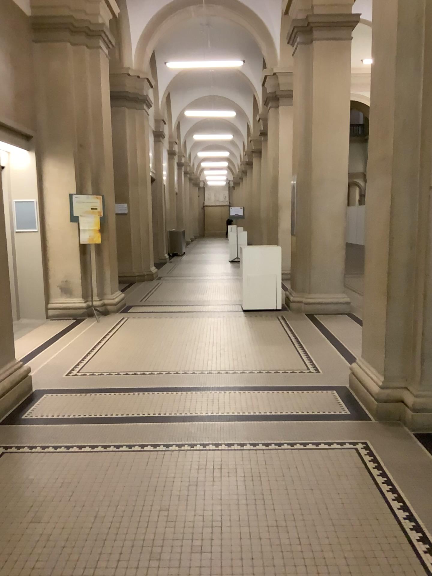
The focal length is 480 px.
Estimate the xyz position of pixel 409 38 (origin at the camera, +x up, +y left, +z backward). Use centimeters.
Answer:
(164, -128, -319)

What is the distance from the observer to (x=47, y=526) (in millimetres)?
2303

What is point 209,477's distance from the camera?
272cm

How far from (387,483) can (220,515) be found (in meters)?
0.93

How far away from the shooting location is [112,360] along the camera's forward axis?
4.90 meters

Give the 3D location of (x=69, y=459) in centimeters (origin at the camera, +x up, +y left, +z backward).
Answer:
(-105, 89, -293)

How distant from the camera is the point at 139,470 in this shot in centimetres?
279

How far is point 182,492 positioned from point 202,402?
1.26 metres

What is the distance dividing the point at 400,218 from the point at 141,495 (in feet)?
7.89

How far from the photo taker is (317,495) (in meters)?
2.52

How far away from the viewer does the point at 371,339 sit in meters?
3.82

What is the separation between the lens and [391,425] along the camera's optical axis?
3.35m

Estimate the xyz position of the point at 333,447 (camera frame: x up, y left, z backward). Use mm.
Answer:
(-1015, -730, -3031)

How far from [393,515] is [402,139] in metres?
2.33

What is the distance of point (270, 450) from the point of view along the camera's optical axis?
303 centimetres

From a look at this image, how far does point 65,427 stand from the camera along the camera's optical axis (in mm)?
3369

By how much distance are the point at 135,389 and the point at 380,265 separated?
223 centimetres

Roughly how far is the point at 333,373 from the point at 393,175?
194 cm
